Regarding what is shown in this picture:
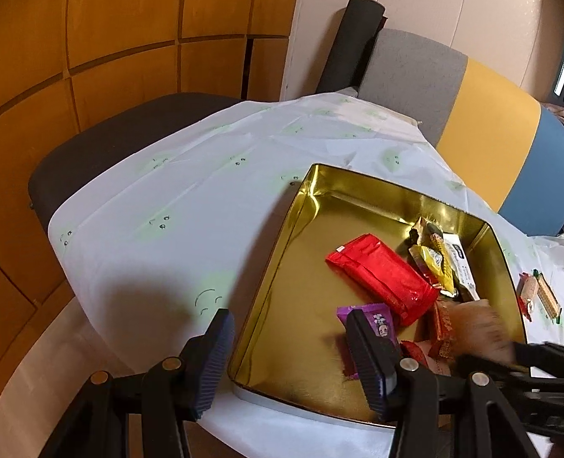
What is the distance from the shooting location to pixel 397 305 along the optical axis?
21.6 centimetres

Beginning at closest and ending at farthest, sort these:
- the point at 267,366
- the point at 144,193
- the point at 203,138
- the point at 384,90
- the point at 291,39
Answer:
the point at 267,366, the point at 144,193, the point at 203,138, the point at 384,90, the point at 291,39

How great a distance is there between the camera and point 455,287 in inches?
9.69

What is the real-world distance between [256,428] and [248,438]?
0.034 feet

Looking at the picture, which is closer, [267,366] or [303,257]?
[267,366]

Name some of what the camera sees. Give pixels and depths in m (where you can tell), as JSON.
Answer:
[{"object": "pale cloth", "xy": [178, 205], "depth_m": 0.300}, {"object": "red packet", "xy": [383, 278], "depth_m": 0.235}, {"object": "brown pastry packet", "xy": [477, 325], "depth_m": 0.159}, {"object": "purple packet", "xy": [373, 321]}, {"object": "gold tin", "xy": [291, 246], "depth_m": 0.274}]

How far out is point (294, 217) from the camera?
0.930ft

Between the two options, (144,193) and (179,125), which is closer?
(144,193)

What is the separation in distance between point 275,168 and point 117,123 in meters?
0.436

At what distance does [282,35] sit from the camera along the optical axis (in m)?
1.063

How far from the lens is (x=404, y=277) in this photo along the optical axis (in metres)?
0.235

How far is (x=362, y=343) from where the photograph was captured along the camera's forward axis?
84mm

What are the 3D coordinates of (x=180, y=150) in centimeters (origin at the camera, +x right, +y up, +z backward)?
(-17.2, 13.5, -39.7)

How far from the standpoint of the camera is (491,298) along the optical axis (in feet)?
0.757

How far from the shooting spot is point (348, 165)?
40.8 centimetres

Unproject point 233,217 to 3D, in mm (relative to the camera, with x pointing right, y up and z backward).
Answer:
(-56, 14, -296)

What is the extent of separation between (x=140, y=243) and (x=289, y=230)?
16.5 centimetres

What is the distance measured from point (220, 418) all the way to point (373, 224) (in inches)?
10.99
